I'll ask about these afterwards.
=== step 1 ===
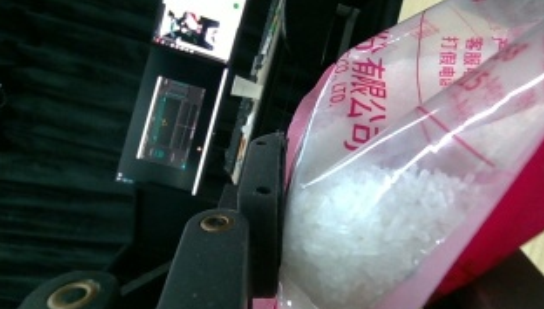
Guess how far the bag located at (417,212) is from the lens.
about 0.06 m
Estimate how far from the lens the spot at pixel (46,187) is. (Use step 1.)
about 2.06 m
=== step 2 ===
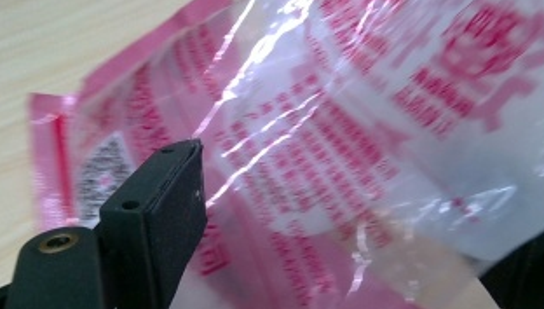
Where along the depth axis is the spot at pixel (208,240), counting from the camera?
about 0.11 m
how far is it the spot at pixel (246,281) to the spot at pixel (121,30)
about 0.18 m
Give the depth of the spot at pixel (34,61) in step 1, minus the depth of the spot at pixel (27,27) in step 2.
1.79 m
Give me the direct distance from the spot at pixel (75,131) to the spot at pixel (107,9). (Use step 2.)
about 0.10 m
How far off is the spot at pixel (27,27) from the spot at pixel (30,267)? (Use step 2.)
about 0.22 m
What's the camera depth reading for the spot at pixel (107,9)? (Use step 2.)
about 0.24 m
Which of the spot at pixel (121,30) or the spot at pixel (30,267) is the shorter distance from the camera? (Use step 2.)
the spot at pixel (30,267)
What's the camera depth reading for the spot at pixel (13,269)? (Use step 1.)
about 2.07 m
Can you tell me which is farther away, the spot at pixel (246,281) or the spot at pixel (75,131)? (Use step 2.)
the spot at pixel (75,131)
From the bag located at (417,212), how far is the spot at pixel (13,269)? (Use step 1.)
about 2.52 m
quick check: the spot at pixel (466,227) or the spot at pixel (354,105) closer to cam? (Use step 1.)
the spot at pixel (466,227)
